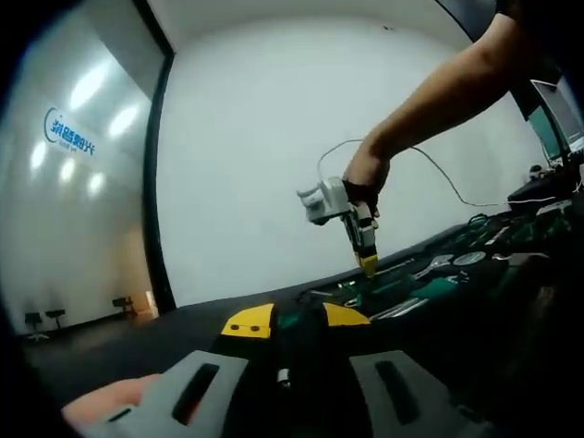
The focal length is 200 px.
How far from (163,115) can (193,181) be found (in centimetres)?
47.9

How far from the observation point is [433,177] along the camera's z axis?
2.207 ft

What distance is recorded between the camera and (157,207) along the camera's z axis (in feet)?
2.175

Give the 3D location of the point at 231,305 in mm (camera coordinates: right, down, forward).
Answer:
(-169, 240, 489)

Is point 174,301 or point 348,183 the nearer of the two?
point 348,183

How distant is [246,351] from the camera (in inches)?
2.63

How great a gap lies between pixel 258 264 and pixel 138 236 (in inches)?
18.57

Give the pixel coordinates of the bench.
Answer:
[180, 330]

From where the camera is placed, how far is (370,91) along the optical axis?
732mm

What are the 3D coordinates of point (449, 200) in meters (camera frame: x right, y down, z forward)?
(0.700, -0.085, 0.659)

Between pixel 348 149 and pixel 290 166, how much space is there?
0.770 feet

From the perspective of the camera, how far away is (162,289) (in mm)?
591

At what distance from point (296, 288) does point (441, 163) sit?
2.723 ft

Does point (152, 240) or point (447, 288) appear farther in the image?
point (152, 240)

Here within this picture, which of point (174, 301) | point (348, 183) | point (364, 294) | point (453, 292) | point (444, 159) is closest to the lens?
point (453, 292)

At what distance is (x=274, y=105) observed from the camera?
0.719 metres

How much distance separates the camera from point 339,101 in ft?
2.367

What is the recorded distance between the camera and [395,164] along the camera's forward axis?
68.1 cm
